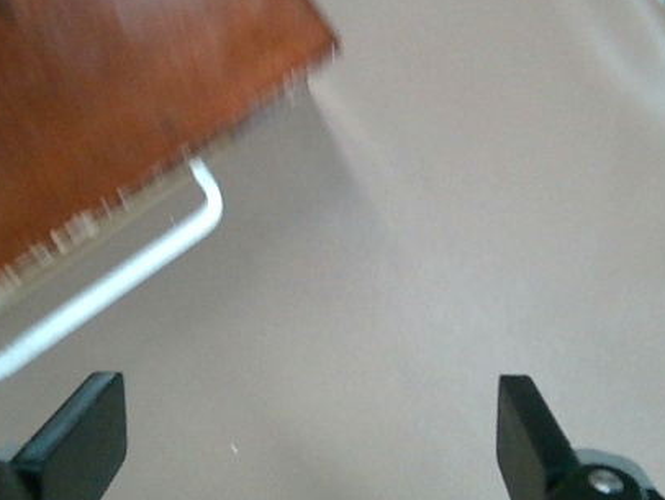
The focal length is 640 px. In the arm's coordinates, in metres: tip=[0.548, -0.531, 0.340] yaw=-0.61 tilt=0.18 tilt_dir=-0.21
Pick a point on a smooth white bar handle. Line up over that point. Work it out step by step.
Smooth white bar handle: at (172, 243)
Going straight down, the gripper lands at: (267, 238)
Error right in the image ≈ -0.075 m
Error up in the image ≈ 0.000 m
Image right, in the arm's axes = (cos(yaw), sin(yaw)) = (cos(-0.61), sin(-0.61)) = (0.820, -0.573)
Image up, in the arm's axes = (-sin(yaw), cos(yaw)) = (0.573, 0.820)
Move = error right · image right + error up · image up = -0.075 · (0.820, -0.573) + 0.000 · (0.573, 0.820) = (-0.061, 0.043) m
Goal = tip + move = (0.548, -0.531) + (-0.061, 0.043) = (0.487, -0.488) m
Distance to move = √((-0.061)² + 0.043²) = 0.075 m
Lined up already (within 0.02 m)? 0.075 ≥ 0.02, so no
